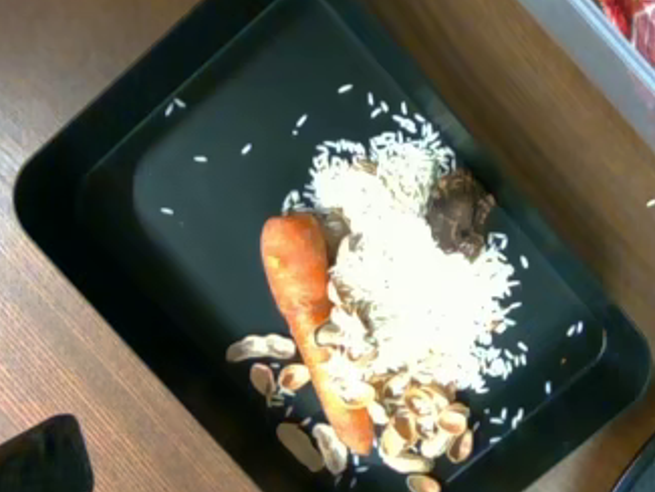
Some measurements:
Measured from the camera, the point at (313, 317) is 0.321 m away.
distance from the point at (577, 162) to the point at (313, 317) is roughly 0.154 m
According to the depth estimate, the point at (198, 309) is 0.354 m from the camera.
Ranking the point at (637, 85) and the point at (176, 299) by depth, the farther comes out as the point at (176, 299).
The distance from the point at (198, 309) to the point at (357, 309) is 0.085 m.
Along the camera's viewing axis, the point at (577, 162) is 0.320 m out.
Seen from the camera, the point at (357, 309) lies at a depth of 0.331 m.
